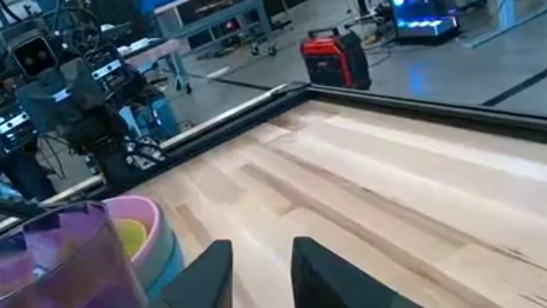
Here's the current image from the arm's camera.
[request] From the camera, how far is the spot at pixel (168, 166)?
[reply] 757mm from the camera.
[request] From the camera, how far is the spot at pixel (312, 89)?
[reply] 839mm from the camera.
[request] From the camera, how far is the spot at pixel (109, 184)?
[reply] 714mm from the camera.
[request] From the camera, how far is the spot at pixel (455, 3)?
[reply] 3923mm from the camera.
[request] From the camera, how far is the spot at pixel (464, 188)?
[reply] 413mm from the camera.
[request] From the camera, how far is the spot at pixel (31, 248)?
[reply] 227mm from the camera.
